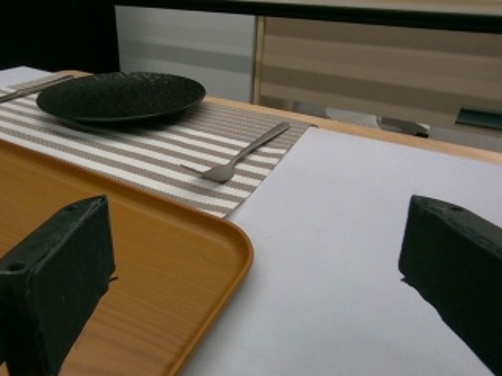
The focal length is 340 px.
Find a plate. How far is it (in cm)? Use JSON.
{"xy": [107, 97], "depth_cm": 45.9}
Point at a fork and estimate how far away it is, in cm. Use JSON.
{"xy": [220, 174], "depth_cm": 30.2}
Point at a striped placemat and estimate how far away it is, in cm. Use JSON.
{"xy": [138, 152], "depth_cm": 33.9}
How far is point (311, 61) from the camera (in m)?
1.374
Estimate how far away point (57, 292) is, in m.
0.067
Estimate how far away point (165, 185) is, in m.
0.287
